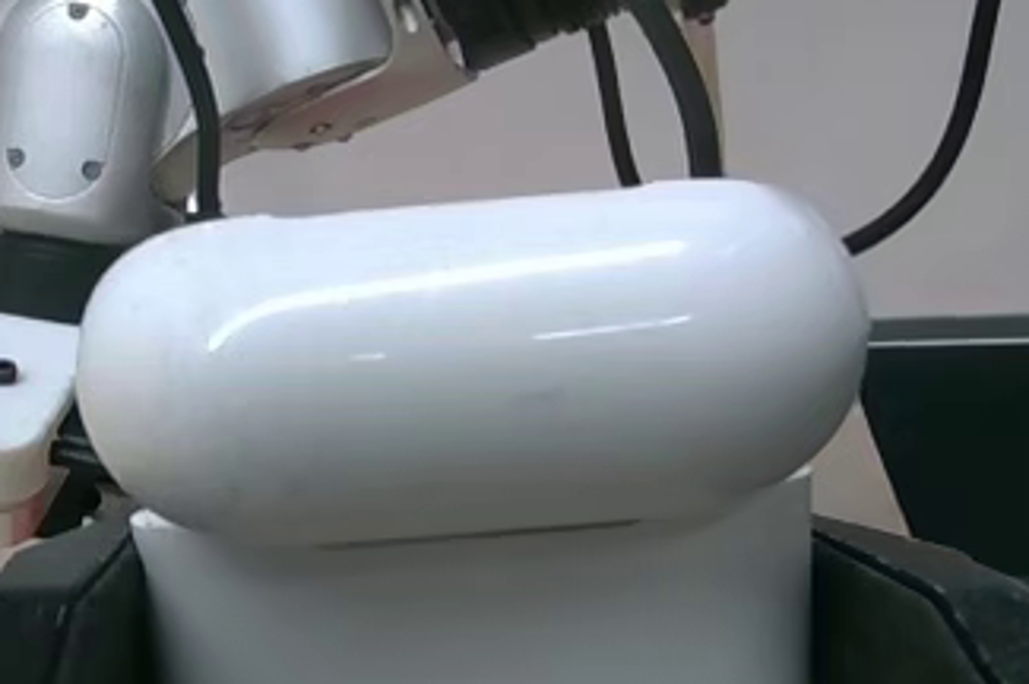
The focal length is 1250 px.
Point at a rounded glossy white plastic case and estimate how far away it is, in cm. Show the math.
Pixel: (476, 565)
Edge pixels: (142, 564), (808, 508)
Apparent span = √((808 - 142)² + (564 - 508)²) = 668 px
True span ≈ 4.8 cm
Distance from the camera = focal length × true span / apparent span = 1250 × 4.8 / 668 = 9.0 cm
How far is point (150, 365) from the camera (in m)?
0.076
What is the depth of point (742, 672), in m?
0.088
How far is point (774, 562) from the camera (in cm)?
8.7
